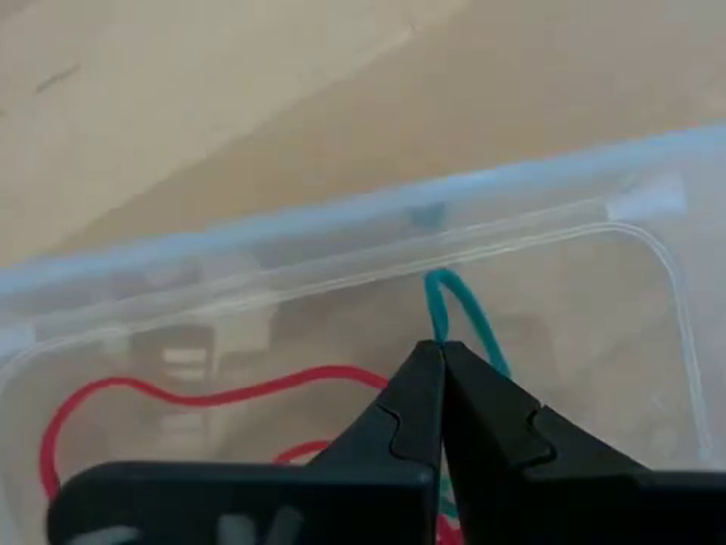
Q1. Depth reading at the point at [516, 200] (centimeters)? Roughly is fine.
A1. About 12cm.

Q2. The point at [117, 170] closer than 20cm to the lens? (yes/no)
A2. Yes.

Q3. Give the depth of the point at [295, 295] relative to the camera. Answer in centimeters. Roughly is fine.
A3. About 11cm.

